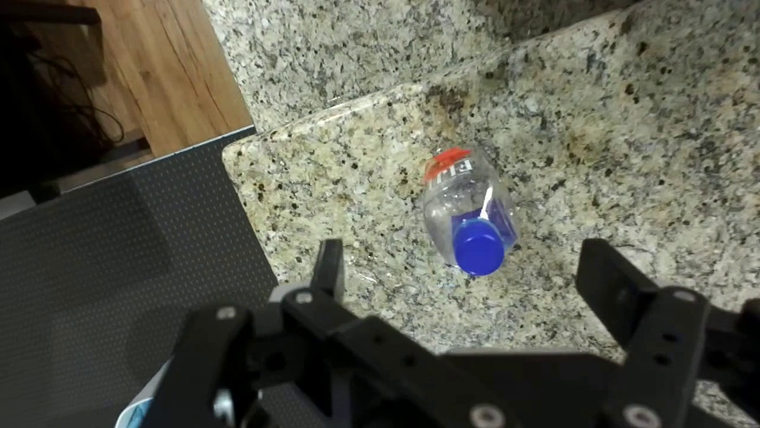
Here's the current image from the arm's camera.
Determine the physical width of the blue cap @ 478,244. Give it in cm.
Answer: 2.6 cm
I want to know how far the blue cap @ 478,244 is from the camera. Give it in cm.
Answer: 23.4 cm
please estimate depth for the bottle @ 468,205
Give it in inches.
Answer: 11.3 in
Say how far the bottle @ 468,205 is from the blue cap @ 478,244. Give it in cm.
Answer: 5.8 cm
